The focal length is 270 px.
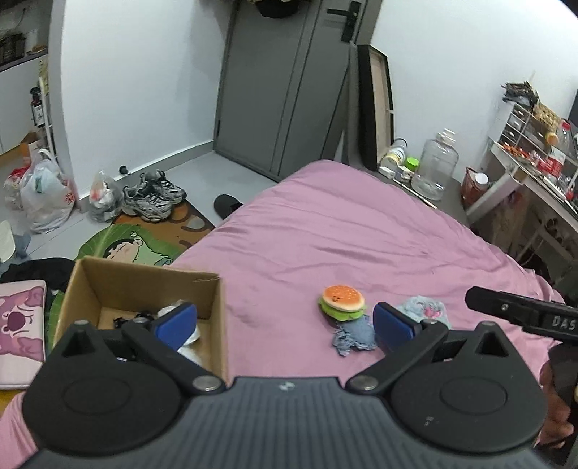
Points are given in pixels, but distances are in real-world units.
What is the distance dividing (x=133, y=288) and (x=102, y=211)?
94.5 centimetres

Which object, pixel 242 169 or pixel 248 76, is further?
pixel 242 169

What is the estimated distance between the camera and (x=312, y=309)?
13.95 inches

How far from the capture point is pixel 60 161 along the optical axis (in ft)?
2.864

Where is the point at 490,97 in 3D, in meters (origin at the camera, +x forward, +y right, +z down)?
(0.713, 0.810, -0.565)

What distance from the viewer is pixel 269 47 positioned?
1092mm

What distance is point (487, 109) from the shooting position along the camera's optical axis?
74.8 centimetres

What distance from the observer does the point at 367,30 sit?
0.833 m

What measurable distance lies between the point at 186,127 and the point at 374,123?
1052 mm

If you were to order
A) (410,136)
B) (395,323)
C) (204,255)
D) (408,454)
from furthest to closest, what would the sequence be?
(410,136) > (204,255) > (395,323) > (408,454)

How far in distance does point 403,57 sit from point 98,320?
4.099 ft

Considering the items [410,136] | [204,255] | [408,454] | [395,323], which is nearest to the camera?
[408,454]

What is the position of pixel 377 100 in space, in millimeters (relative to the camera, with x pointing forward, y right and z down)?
(826, 331, -499)

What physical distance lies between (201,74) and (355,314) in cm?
141.7

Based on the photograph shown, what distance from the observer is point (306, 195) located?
1.768 ft

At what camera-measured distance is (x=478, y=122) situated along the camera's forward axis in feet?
2.626

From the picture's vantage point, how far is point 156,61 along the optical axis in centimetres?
91.9

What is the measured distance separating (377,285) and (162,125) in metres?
1.279

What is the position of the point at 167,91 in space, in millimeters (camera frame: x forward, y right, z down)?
(1080, -578, -735)

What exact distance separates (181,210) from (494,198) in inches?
47.38

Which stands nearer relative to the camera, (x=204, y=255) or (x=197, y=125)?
(x=204, y=255)

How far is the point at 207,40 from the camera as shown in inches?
42.15

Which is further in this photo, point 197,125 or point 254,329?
point 197,125
